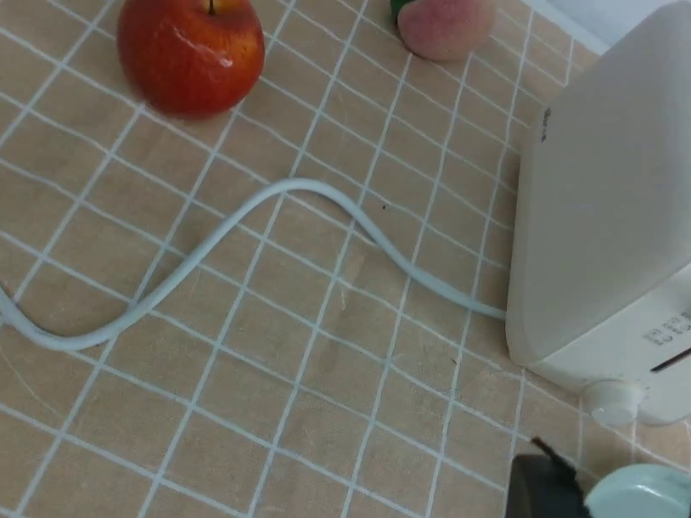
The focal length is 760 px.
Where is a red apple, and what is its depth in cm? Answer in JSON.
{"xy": [190, 41], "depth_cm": 39.1}
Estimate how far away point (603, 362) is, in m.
0.44
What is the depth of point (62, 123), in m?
0.40
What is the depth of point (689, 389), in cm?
44.3
